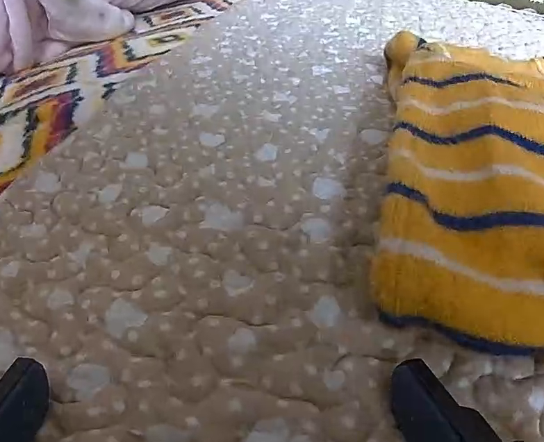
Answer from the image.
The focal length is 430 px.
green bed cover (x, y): not visible
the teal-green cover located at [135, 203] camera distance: teal-green cover not visible
